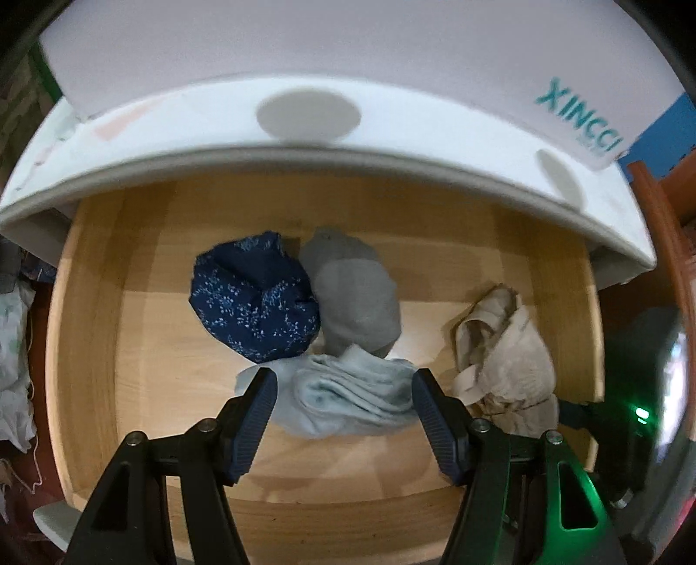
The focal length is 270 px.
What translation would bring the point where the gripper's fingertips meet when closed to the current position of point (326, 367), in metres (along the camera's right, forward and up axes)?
(-0.008, -0.011, 0.004)

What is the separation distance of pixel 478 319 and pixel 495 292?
4.3 cm

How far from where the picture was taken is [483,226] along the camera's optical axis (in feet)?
0.78

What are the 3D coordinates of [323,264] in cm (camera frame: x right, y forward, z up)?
(-1.1, 13.7, 1.8)

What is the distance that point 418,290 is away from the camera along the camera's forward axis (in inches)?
8.26

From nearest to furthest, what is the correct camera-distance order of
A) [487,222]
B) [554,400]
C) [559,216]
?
[559,216] → [554,400] → [487,222]

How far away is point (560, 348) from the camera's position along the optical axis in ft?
0.62

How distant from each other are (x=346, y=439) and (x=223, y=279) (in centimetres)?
13.7

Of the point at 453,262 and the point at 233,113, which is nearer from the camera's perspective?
the point at 233,113

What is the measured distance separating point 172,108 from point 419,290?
201 millimetres

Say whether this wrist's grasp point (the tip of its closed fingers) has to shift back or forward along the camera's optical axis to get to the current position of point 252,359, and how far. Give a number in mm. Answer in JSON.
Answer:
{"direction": "forward", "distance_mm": 30}

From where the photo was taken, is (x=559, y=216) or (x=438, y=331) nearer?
(x=559, y=216)

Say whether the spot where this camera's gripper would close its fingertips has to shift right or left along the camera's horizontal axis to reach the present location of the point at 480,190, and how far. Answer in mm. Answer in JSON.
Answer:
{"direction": "right", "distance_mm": 43}

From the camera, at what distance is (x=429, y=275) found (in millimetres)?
214

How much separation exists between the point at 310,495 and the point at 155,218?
26.4 cm

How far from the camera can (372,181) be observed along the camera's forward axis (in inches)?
8.94

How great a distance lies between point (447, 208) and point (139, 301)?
28.8cm

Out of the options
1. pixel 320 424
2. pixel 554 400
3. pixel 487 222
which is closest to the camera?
pixel 320 424

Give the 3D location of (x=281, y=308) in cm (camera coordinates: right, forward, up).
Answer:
(-3.6, 15.3, -0.5)

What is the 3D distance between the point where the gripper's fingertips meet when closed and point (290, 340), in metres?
0.04

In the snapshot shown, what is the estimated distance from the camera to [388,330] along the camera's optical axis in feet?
0.46

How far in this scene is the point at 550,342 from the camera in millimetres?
204

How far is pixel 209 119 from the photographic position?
0.06 m

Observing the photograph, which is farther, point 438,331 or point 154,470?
point 438,331

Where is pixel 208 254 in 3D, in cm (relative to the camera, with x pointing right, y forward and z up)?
(-9.5, 16.8, 3.1)

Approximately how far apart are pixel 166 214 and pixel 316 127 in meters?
0.20

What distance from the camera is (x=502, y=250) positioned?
0.23 m
